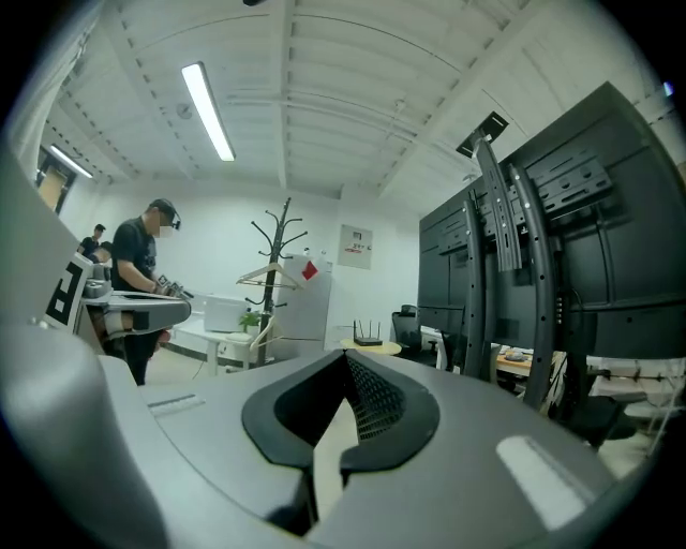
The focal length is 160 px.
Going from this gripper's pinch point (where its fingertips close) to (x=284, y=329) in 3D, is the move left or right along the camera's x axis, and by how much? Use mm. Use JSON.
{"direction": "left", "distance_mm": 572}

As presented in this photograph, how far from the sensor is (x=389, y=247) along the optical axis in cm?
235.0

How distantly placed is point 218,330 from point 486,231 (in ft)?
5.119

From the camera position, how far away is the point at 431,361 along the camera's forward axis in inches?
66.83

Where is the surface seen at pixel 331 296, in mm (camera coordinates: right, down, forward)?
(-158, 315, 2026)

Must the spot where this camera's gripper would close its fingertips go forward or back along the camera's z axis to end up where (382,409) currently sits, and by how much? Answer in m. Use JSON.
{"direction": "back", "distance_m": 0.039}

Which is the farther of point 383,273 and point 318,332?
point 383,273

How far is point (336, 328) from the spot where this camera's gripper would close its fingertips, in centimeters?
198.5

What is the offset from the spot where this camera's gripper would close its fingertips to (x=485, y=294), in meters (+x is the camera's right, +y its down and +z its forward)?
(0.434, 0.016, 0.291)

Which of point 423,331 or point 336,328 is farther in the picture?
point 423,331

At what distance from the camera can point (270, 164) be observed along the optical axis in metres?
2.015

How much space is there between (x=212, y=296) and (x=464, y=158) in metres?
2.966

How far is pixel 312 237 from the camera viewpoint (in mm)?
2236

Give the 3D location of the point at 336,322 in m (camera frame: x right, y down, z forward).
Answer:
(-0.103, 0.640, 1.987)

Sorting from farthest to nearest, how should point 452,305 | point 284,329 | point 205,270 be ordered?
point 205,270, point 284,329, point 452,305

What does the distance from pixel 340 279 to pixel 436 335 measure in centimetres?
152.8

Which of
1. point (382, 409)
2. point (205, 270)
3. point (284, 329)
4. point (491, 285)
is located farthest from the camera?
point (205, 270)

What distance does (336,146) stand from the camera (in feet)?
5.631

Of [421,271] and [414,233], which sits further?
[414,233]

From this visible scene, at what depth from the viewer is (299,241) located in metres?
2.190

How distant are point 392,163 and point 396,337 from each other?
238.1cm

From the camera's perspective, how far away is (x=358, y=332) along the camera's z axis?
2.028 metres

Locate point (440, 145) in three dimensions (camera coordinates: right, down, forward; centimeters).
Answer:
(112.0, -147.9, 143.9)

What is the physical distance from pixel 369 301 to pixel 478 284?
177.3cm

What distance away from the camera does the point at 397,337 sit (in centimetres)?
210.5

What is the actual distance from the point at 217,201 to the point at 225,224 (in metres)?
0.483

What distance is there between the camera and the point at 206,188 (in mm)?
1997
